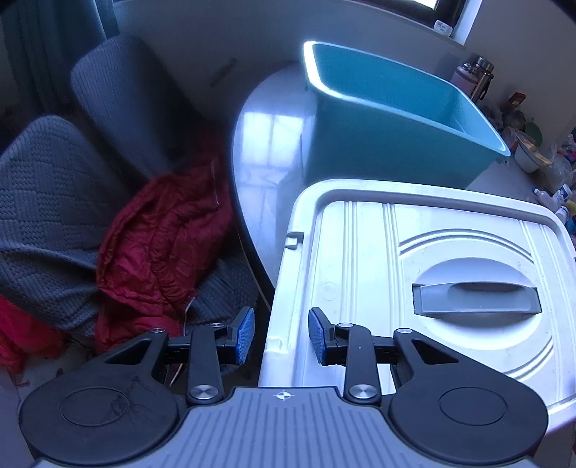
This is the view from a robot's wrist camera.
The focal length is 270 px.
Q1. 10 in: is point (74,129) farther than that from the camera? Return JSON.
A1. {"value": true}

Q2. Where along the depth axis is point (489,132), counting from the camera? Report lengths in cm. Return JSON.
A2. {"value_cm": 33.1}

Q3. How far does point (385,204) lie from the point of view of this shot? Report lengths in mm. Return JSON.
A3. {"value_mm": 201}

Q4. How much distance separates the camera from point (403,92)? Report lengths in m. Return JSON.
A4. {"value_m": 0.434}

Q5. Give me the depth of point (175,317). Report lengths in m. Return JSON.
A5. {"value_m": 0.564}

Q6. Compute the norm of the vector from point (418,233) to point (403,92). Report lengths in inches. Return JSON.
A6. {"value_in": 16.1}

